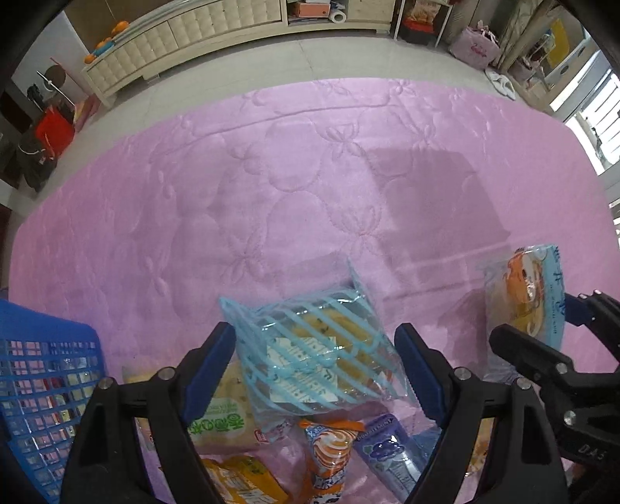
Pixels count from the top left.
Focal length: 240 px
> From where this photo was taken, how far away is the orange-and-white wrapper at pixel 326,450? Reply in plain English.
Its depth is about 9.2 cm.
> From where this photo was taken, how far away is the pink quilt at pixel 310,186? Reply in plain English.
Its depth is about 14.3 cm.
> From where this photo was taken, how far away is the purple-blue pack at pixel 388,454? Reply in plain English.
Its depth is about 9.1 cm.
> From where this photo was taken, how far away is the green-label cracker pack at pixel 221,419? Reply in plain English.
Its depth is about 10.1 cm.
